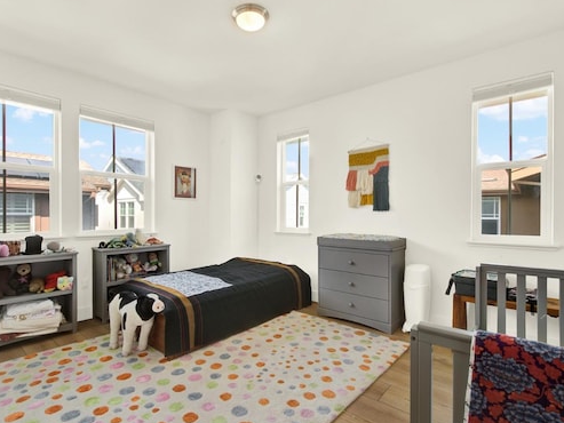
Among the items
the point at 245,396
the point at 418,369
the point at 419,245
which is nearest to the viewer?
the point at 418,369

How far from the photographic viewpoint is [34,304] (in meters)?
2.62

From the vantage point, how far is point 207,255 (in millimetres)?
4470

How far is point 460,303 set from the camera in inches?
109

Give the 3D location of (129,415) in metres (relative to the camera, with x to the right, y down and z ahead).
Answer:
(-0.85, 1.14, 1.69)

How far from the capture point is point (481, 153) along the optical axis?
3.05m

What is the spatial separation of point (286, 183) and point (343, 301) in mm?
1879

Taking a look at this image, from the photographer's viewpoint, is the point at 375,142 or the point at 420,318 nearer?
the point at 420,318

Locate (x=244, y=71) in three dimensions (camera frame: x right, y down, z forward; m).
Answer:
(-0.40, -1.44, 3.26)

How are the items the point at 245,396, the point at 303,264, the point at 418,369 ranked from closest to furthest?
the point at 418,369 → the point at 245,396 → the point at 303,264

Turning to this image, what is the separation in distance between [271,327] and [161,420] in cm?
150

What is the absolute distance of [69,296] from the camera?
2.94 meters

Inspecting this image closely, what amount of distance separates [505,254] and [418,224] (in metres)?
0.76

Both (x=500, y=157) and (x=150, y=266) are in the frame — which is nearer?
(x=500, y=157)

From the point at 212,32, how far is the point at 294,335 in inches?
105

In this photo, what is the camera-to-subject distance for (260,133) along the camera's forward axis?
15.6 feet

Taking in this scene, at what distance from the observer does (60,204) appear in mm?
3094

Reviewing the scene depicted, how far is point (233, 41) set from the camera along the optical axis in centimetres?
268

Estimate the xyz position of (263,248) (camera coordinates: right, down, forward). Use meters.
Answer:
(-0.29, 0.56, 4.71)

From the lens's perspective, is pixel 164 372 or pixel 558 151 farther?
pixel 558 151

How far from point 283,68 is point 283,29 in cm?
68

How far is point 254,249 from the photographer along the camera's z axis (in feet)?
15.5

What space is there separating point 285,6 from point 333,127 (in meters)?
1.89
